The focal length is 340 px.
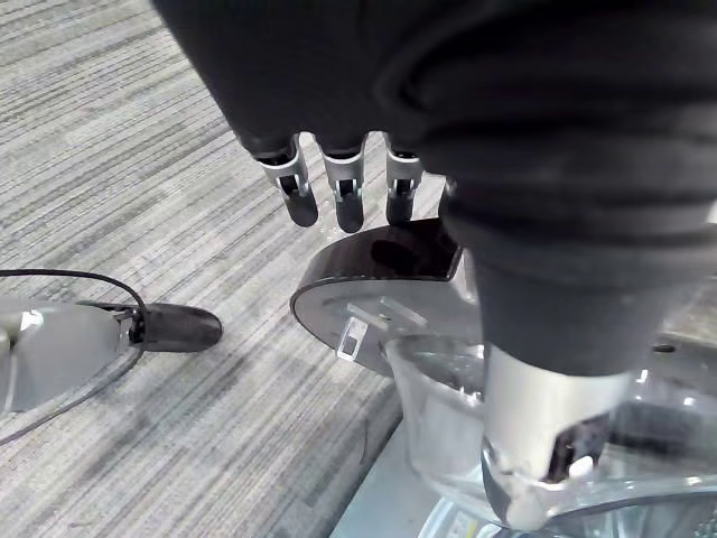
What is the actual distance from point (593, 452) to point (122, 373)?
1.883ft

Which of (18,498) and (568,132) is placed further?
(18,498)

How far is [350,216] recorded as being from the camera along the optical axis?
17.8 centimetres

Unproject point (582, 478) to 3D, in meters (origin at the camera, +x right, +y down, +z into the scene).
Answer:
(0.047, 0.044, 0.075)

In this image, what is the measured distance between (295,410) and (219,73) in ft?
1.969

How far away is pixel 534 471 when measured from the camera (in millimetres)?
76

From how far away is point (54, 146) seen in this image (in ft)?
1.608

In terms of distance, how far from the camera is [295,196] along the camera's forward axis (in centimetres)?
16.2

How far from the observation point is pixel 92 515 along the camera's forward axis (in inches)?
17.59

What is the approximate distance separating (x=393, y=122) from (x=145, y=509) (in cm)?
62.4

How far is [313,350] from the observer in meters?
0.624

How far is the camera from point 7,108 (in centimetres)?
46.6

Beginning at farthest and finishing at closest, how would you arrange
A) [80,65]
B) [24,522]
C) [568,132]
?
[80,65] → [24,522] → [568,132]

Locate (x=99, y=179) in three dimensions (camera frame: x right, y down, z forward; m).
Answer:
(-0.404, -0.150, 0.510)

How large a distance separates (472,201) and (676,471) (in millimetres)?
231

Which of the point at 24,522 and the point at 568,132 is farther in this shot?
the point at 24,522

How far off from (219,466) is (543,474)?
22.68 inches

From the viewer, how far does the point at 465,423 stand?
0.200 metres

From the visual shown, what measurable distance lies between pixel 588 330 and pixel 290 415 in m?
0.602

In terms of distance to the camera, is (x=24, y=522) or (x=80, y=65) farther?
(x=80, y=65)

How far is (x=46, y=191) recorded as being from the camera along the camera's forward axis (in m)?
0.477

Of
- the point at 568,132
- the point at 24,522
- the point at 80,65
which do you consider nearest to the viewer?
the point at 568,132

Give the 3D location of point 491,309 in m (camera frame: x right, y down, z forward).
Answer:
(0.026, 0.006, 0.070)
